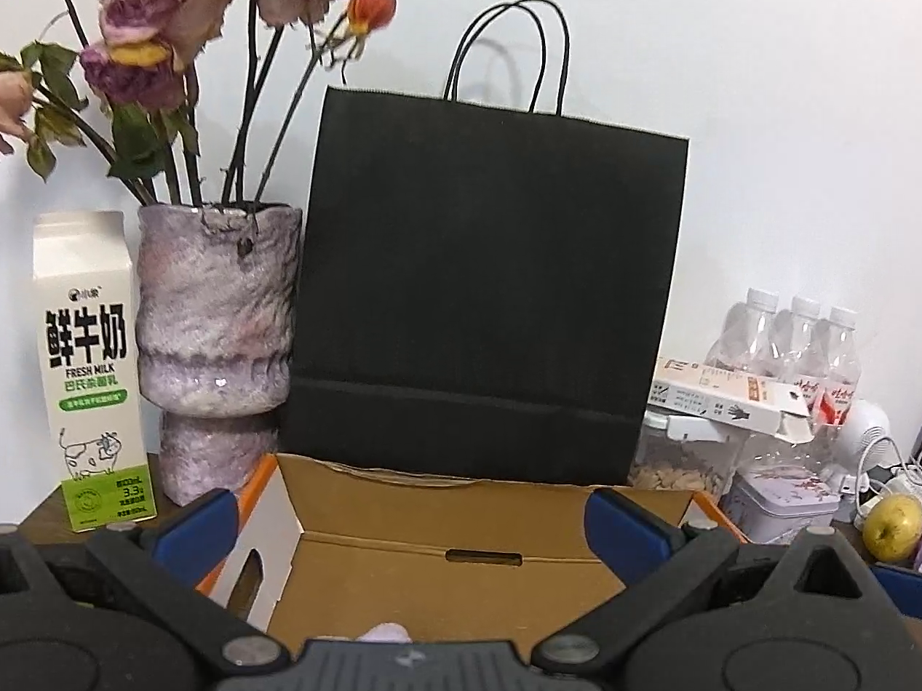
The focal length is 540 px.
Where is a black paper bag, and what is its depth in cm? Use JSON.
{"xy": [489, 256], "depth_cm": 34.7}
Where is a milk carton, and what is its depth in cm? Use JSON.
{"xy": [85, 305], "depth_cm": 31.2}
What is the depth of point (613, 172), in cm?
32.4
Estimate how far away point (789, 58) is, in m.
0.386
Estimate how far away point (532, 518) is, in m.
0.378
